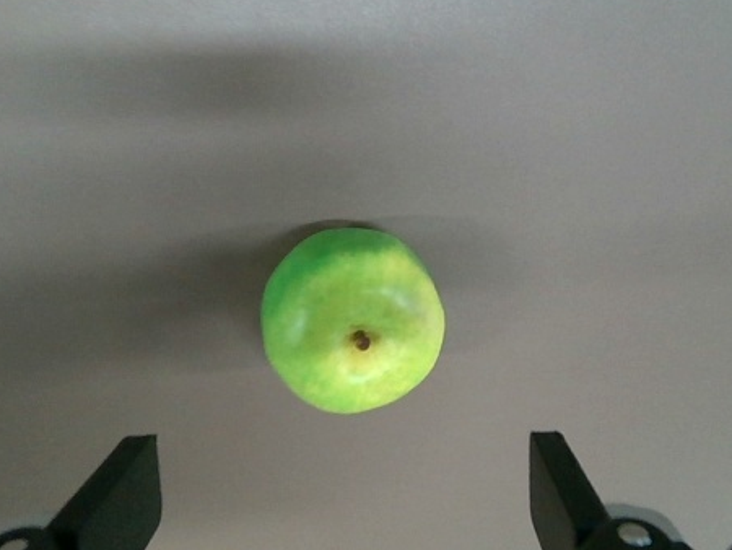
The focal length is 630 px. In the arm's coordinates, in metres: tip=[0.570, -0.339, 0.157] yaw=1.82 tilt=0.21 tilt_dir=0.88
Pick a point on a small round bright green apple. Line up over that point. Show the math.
Small round bright green apple: at (352, 314)
Spot straight below the gripper: (326, 295)
Gap right in the picture ~ 0.010 m
Gap up in the picture ~ -0.009 m
Picture right, in the arm's axes = (cos(yaw), sin(yaw)) = (cos(1.82), sin(1.82)) = (-0.247, 0.969)
Picture up, in the arm's axes = (-sin(yaw), cos(yaw)) = (-0.969, -0.247)
Move = gap right * picture right + gap up * picture up = 0.010 * (-0.247, 0.969) + (-0.009) * (-0.969, -0.247) = (0.006, 0.012) m
Goal = tip + move = (0.570, -0.339) + (0.006, 0.012) = (0.576, -0.327) m
Length of the move = sqrt(0.006**2 + 0.012**2) = 0.013 m
Already lined up (within 0.02 m)? 0.013 < 0.02, so yes
